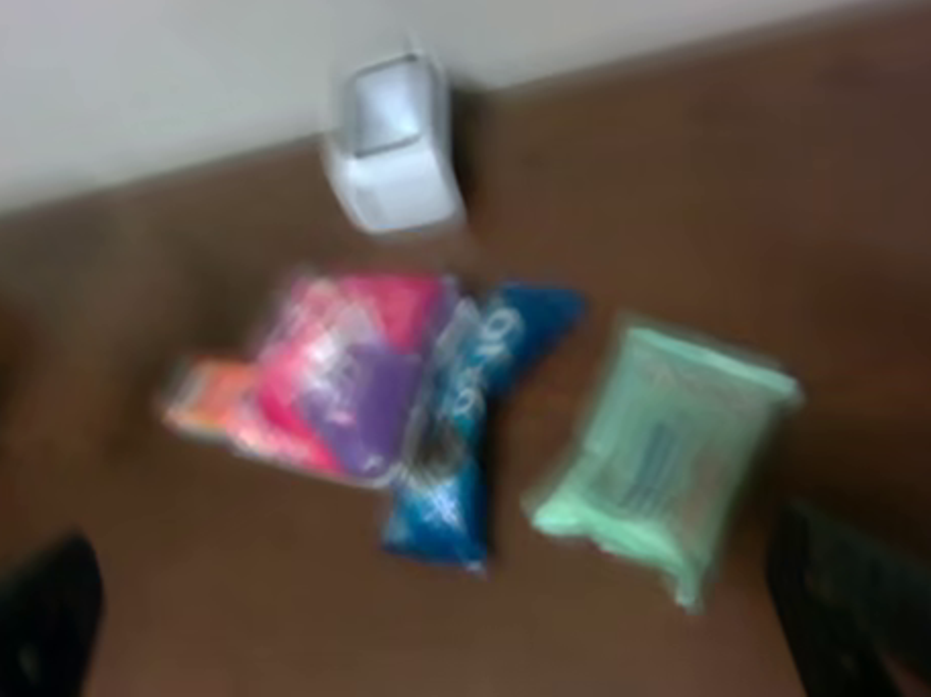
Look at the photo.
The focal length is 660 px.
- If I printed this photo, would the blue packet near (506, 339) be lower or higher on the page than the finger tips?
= higher
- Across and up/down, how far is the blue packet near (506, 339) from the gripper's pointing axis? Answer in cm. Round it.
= right 5, down 10
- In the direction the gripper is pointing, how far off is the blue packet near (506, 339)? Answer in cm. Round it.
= 28
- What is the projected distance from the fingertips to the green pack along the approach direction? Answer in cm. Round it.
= 18
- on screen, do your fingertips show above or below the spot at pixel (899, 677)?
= above
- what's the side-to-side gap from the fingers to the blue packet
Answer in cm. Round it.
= right 5
